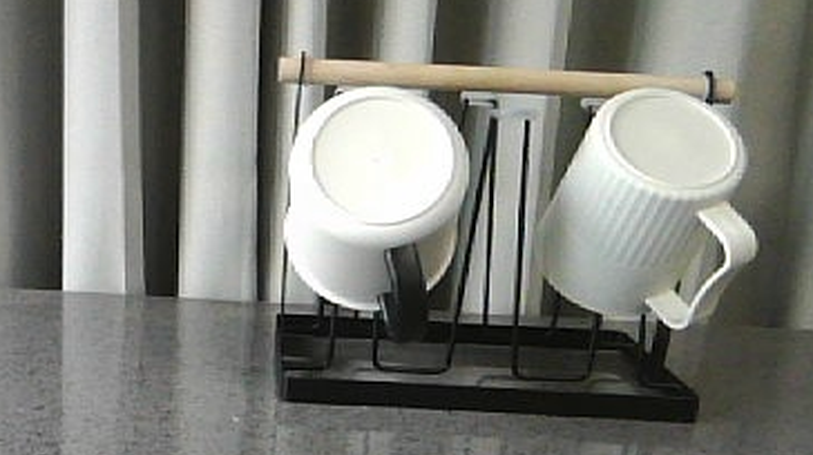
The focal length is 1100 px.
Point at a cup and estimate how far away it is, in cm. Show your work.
Location: (657, 168)
Edge pixels: (606, 314), (713, 111)
Span in pixels = √((713 - 606)² + (314 - 111)²) = 229 px
Physical span ≈ 11.4 cm
Depth = focal length × physical span / span in pixels = 1100 × 11.4 / 229 = 54.8 cm
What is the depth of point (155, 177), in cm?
77.5
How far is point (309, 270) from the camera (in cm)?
57.0
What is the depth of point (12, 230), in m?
0.784
